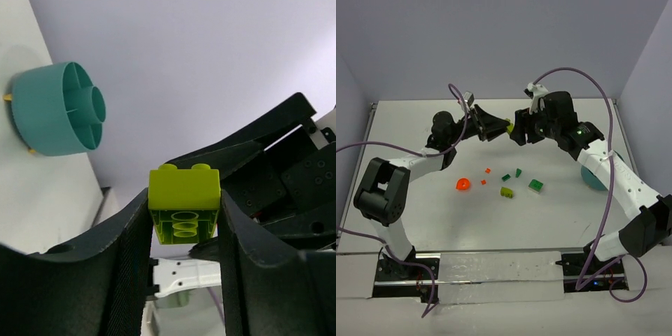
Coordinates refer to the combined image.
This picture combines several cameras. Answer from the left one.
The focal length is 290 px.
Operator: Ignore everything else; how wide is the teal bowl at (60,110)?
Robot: 143 millimetres wide.
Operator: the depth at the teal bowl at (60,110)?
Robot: I'd estimate 413 millimetres.
